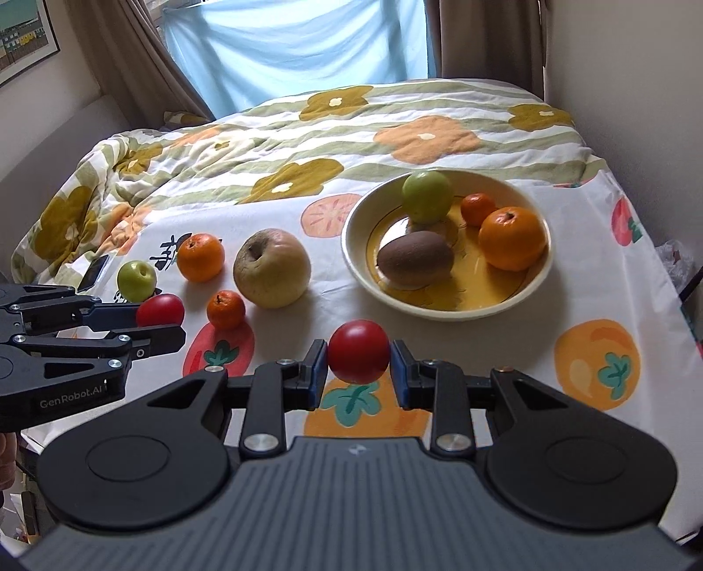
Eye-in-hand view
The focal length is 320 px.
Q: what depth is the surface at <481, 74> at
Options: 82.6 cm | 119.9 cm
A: 119.9 cm
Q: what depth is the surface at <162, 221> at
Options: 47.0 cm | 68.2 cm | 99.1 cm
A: 47.0 cm
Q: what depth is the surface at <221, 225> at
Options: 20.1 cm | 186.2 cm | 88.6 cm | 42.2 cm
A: 42.2 cm
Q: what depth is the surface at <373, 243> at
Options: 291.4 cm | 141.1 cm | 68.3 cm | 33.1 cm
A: 33.1 cm
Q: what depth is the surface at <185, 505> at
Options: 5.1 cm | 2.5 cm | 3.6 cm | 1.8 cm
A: 3.6 cm
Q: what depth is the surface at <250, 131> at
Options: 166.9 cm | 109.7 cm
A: 109.7 cm
